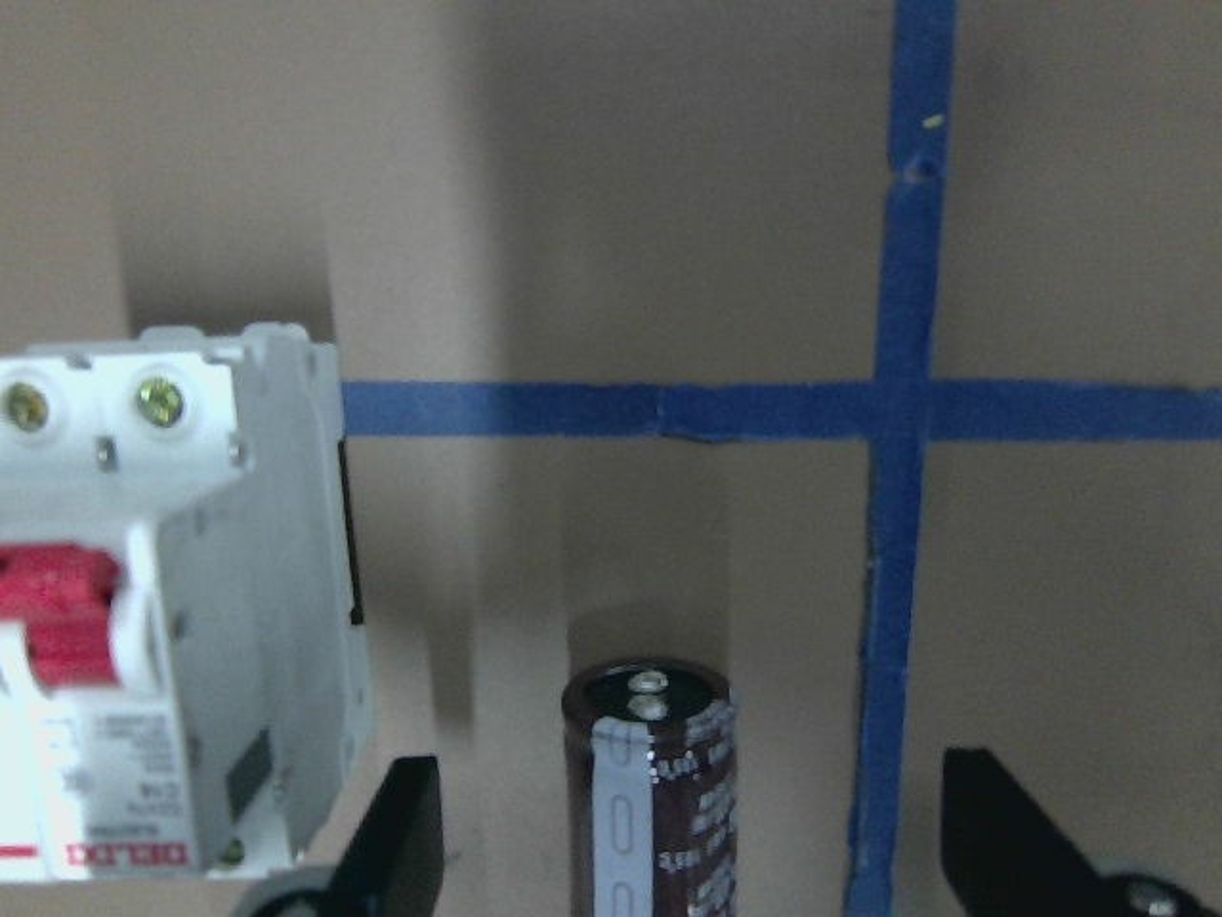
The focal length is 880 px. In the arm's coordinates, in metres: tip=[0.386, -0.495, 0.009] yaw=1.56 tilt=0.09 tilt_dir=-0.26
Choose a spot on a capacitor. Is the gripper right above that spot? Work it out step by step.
Capacitor: at (646, 721)
Where the gripper would land: (684, 778)
Gap right in the image ≈ -0.007 m
Gap up in the image ≈ 0.017 m
Image right, in the arm's axes = (cos(yaw), sin(yaw)) = (cos(1.56), sin(1.56)) = (0.011, 1.000)
Image up, in the arm's axes = (-sin(yaw), cos(yaw)) = (-1.000, 0.011)
Move = gap right · image right + gap up · image up = -0.007 · (0.011, 1.000) + 0.017 · (-1.000, 0.011) = (-0.017, -0.007) m
New position = tip + move = (0.386, -0.495) + (-0.017, -0.007) = (0.369, -0.502) m
Length of the move = √((-0.017)² + (-0.007)²) = 0.018 m
Lined up (within 0.02 m)? 0.018 < 0.02, so yes
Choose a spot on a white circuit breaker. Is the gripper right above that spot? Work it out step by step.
White circuit breaker: at (188, 717)
Where the gripper would land: (684, 778)
Gap right in the image ≈ -0.061 m
Gap up in the image ≈ 0.038 m
Image right, in the arm's axes = (cos(yaw), sin(yaw)) = (cos(1.56), sin(1.56)) = (0.011, 1.000)
Image up, in the arm's axes = (-sin(yaw), cos(yaw)) = (-1.000, 0.011)
Move = gap right · image right + gap up · image up = -0.061 · (0.011, 1.000) + 0.038 · (-1.000, 0.011) = (-0.039, -0.061) m
New position = tip + move = (0.386, -0.495) + (-0.039, -0.061) = (0.347, -0.556) m
Length of the move = √((-0.039)² + (-0.061)²) = 0.072 m
Lined up (within 0.02 m)? 0.072 ≥ 0.02, so no
